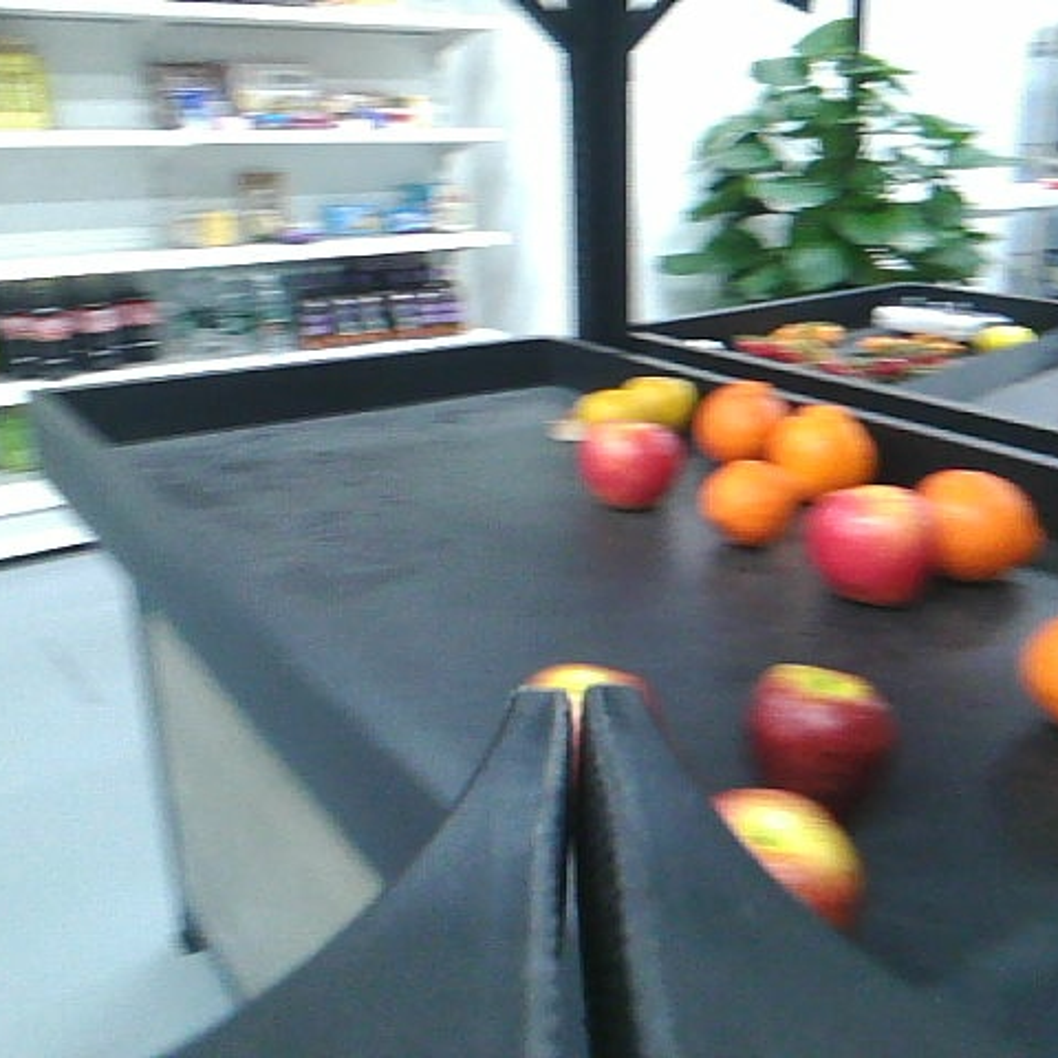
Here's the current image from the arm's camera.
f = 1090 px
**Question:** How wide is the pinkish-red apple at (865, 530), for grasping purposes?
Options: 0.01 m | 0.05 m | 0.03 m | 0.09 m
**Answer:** 0.09 m

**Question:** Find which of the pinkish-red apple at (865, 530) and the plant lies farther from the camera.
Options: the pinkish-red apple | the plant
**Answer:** the plant

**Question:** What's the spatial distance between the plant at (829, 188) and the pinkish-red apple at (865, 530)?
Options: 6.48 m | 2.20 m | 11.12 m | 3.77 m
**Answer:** 2.20 m

